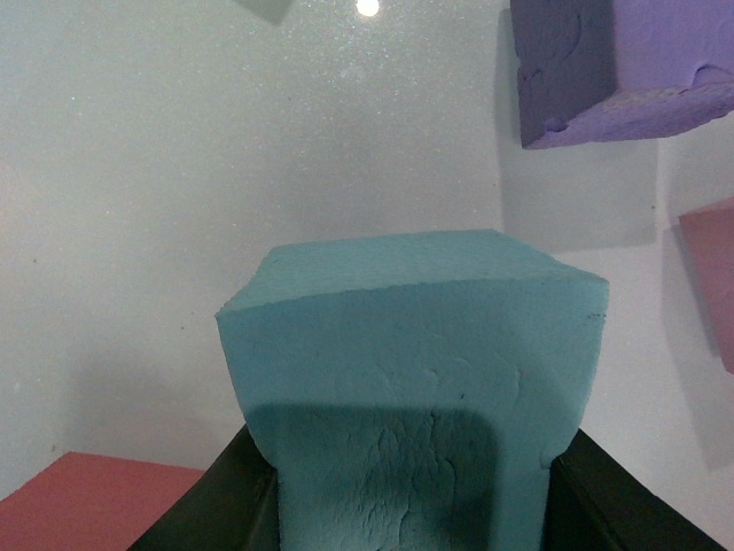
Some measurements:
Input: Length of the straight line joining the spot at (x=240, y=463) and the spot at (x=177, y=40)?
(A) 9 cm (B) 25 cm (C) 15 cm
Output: C
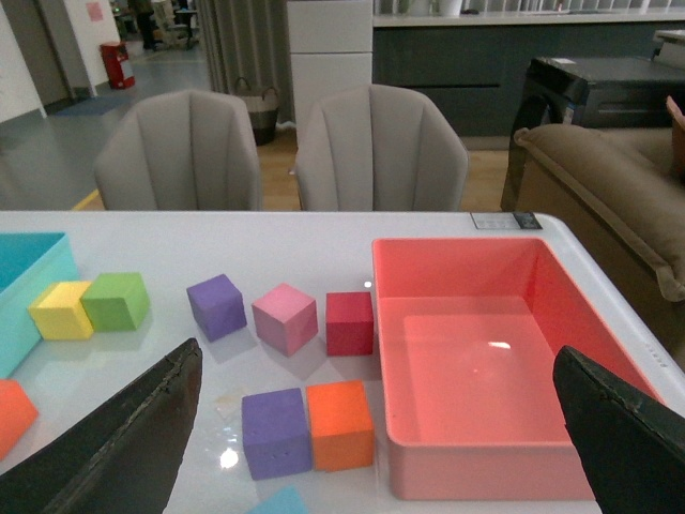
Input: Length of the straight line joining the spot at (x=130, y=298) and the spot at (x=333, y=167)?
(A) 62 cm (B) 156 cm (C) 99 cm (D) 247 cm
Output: A
